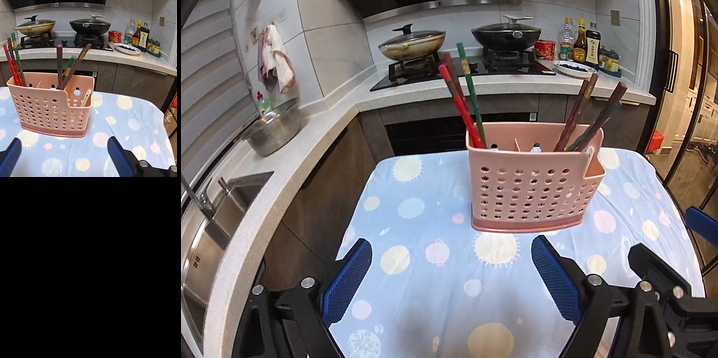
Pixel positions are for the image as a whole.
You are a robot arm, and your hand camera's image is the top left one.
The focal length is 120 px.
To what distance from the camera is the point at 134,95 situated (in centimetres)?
88.7

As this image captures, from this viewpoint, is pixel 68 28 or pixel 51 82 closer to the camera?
pixel 51 82

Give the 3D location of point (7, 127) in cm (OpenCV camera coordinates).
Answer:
(-23.0, 10.9, 28.2)

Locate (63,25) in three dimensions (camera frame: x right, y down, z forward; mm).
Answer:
(-225, -654, 1120)

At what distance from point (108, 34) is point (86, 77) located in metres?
1.04

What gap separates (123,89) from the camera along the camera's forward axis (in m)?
0.85

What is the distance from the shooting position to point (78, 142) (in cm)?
28.6

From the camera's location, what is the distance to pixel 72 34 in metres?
1.16

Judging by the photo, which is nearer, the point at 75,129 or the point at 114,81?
the point at 75,129

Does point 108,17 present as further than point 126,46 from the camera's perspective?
Yes

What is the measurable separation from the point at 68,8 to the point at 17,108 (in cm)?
114.2

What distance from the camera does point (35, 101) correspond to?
0.772 feet

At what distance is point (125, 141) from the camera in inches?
12.03

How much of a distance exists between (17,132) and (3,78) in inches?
27.11

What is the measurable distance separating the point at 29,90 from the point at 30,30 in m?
0.77

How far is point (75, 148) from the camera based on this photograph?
273 millimetres

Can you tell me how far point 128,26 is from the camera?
1.10 meters
